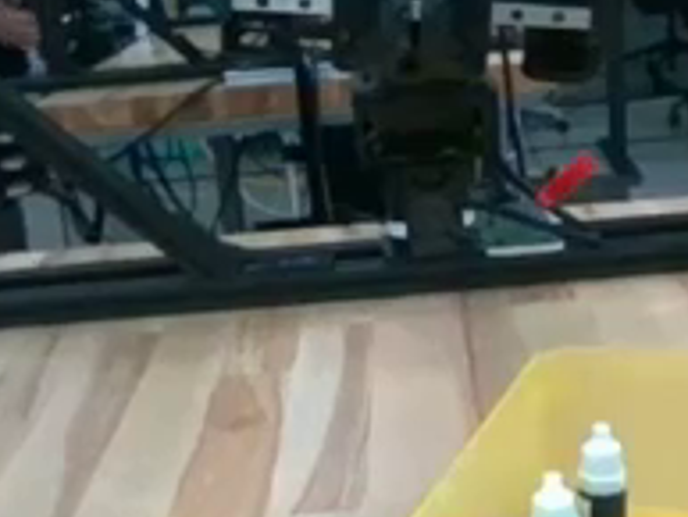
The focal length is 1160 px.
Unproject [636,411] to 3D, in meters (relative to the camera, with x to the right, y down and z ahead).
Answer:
(0.115, 0.060, 0.445)

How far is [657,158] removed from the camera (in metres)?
4.443

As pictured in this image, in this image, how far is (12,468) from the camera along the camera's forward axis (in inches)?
22.21

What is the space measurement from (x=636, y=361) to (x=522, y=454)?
60 mm

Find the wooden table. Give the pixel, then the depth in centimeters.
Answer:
[87, 443], 58.4 centimeters

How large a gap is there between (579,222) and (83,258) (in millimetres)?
354

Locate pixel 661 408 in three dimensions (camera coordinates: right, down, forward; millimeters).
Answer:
(124, 58, 443)

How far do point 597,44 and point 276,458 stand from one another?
25.3cm

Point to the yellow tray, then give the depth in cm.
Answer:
(461, 465), 37.8 cm

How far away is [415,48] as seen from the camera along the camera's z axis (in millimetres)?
546

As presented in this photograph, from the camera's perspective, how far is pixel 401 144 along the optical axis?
29.33 inches

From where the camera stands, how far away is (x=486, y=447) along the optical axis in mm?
395

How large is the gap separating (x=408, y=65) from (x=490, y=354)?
0.582 ft

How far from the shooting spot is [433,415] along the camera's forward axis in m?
0.574

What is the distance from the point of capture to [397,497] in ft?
1.623

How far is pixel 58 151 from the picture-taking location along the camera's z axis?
0.738m
